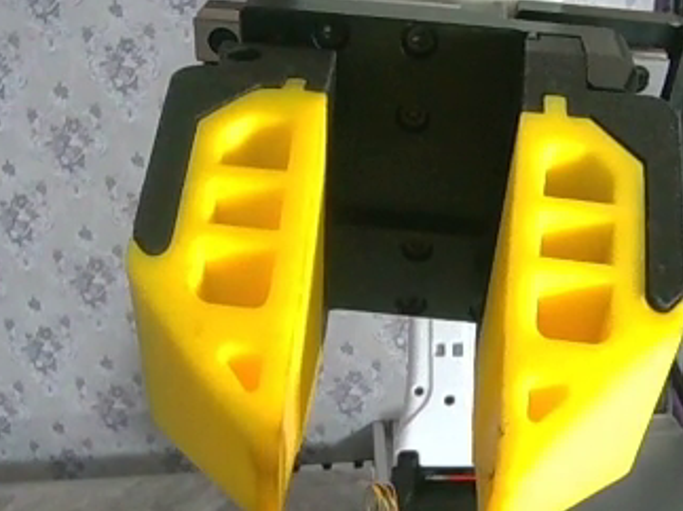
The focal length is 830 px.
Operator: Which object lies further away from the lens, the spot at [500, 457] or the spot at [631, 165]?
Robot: The spot at [631, 165]
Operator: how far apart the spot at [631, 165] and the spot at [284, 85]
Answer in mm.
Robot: 58 mm
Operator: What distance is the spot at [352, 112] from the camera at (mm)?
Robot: 160 mm
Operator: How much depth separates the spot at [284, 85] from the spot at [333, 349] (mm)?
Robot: 657 mm
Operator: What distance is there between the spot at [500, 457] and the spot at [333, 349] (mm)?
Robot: 697 mm
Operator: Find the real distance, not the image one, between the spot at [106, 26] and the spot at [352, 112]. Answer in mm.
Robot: 613 mm
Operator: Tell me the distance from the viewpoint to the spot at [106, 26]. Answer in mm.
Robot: 714 mm
